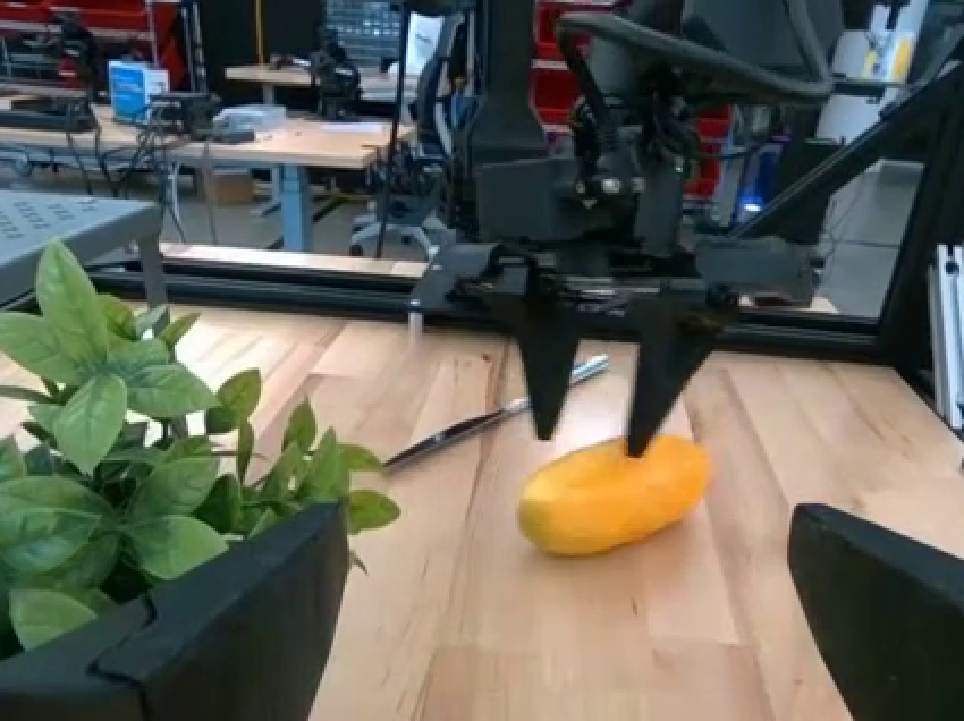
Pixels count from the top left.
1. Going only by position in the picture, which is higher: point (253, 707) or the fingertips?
The fingertips.
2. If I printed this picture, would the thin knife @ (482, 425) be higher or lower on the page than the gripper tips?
Higher.
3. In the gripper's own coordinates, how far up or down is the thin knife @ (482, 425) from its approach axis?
Down 116 millimeters.
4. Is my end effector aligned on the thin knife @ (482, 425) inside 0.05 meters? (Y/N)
N.
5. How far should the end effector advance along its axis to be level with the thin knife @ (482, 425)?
357 millimeters.
